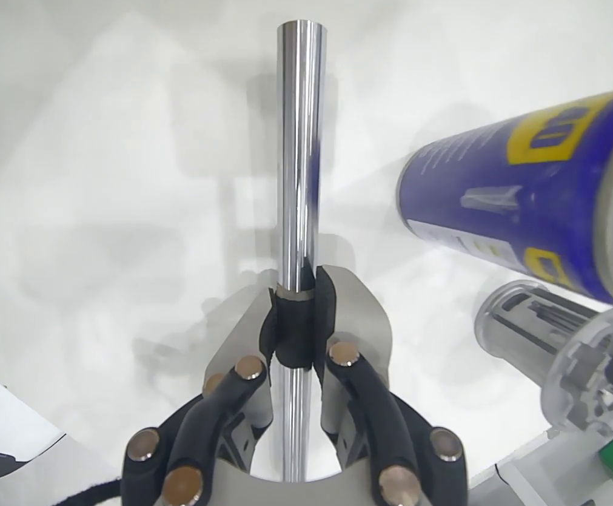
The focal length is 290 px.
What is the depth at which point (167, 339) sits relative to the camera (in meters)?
0.145

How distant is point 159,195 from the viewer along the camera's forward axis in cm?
13.0

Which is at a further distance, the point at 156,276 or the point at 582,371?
the point at 156,276

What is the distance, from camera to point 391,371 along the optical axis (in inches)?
6.28

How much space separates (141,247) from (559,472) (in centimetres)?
171.8

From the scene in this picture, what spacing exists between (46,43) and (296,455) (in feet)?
0.701

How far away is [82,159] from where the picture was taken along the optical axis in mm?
124

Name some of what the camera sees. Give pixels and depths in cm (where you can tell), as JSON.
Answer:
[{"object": "upright blue spray can", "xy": [533, 198], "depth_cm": 6.5}, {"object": "metal rod", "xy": [298, 156], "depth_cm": 10.5}, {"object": "clear plastic cylinder", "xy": [569, 361]}]

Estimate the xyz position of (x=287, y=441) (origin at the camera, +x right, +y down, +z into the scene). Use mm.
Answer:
(-10, 95, 138)

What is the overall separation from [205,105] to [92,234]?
7.7 cm

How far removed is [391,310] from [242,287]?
0.255ft

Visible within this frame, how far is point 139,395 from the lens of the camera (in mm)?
150

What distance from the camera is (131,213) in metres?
0.131

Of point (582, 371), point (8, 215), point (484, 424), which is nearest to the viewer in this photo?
point (582, 371)

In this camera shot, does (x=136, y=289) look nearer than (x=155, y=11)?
No

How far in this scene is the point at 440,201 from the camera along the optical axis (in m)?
0.105

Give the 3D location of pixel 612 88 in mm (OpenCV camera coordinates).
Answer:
(147, -80, 130)

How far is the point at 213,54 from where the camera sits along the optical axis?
119mm
